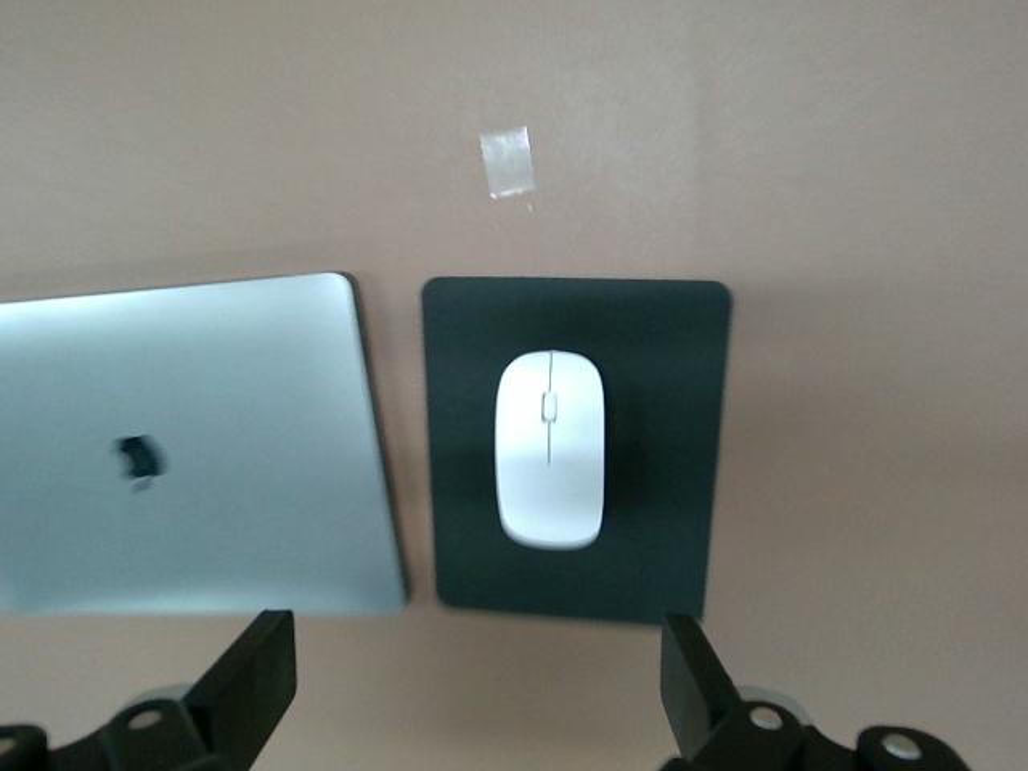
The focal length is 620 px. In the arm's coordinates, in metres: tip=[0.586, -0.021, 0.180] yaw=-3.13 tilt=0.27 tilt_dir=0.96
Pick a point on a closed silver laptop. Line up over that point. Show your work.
Closed silver laptop: pixel (241, 418)
Spot straight below the gripper: (552, 408)
Offset right in the picture ≈ -0.181 m
Offset up in the picture ≈ -0.012 m
Picture right, in the arm's axes = (cos(yaw), sin(yaw)) = (cos(-3.13), sin(-3.13)) = (-1.000, -0.012)
Picture up, in the arm's axes = (-sin(yaw), cos(yaw)) = (0.012, -1.000)
Move = offset right × picture right + offset up × picture up = -0.181 × (-1.000, -0.012) + (-0.012) × (0.012, -1.000) = (0.181, 0.014) m
Goal = tip + move = (0.586, -0.021) + (0.181, 0.014) = (0.767, -0.007) m
Length of the move = √(0.181² + 0.014²) = 0.182 m
Already lined up (within 0.02 m)? 0.182 ≥ 0.02, so no
